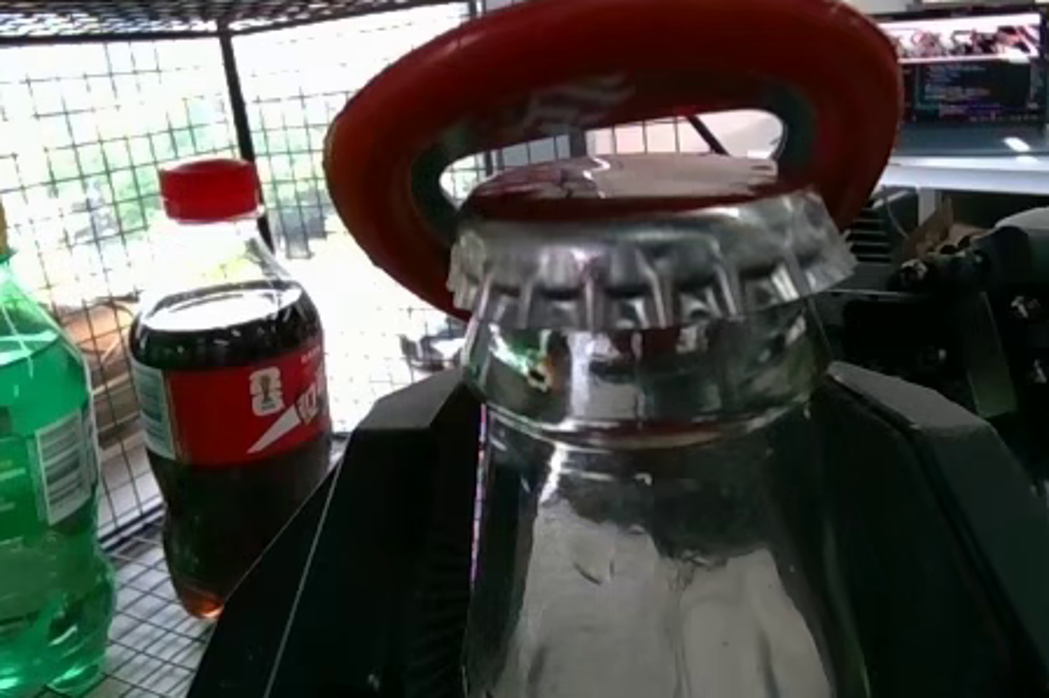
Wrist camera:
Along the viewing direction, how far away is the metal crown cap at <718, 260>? 7.4 cm.
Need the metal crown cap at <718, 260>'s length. 3.6 cm.
